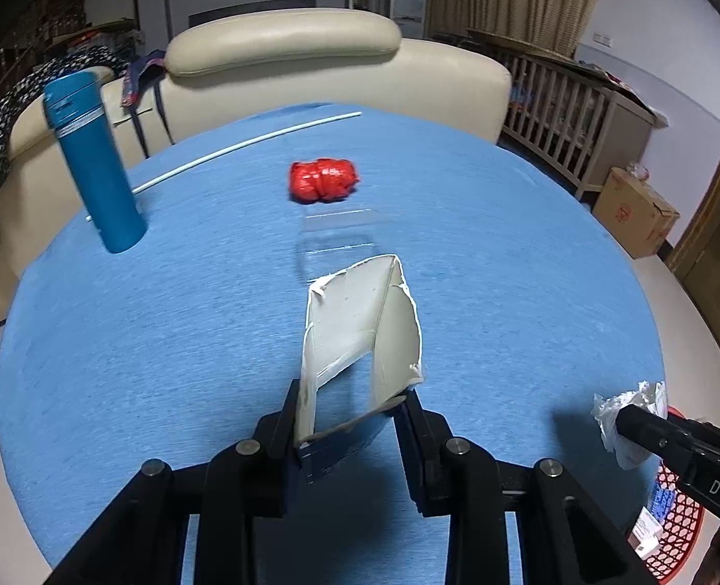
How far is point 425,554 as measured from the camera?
13.7 cm

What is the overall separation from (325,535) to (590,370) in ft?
0.835

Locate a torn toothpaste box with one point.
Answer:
(359,334)

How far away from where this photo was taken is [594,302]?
0.281 metres

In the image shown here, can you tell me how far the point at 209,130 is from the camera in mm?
598

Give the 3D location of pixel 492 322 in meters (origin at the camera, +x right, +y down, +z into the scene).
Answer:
(0.114, 0.025, 0.257)

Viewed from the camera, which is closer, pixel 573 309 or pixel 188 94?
pixel 573 309

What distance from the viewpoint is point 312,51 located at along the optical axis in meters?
0.517

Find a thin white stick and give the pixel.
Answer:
[243,143]

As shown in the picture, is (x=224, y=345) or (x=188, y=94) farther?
(x=188, y=94)

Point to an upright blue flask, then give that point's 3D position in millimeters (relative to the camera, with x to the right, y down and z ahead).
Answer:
(96, 159), at (-270, -143, 221)

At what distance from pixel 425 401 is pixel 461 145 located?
0.502 meters

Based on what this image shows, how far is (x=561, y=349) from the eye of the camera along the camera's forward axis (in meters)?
0.240

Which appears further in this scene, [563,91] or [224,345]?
[563,91]

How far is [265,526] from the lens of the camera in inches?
5.67

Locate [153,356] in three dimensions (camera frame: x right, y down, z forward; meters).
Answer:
(-0.168, 0.051, 0.215)

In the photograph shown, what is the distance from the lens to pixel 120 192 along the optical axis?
10.50 inches

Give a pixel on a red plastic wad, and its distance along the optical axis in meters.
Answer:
(323, 181), 0.338 meters

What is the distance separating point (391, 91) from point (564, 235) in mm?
532

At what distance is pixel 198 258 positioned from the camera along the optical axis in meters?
0.293

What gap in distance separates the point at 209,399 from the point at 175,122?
0.664 meters
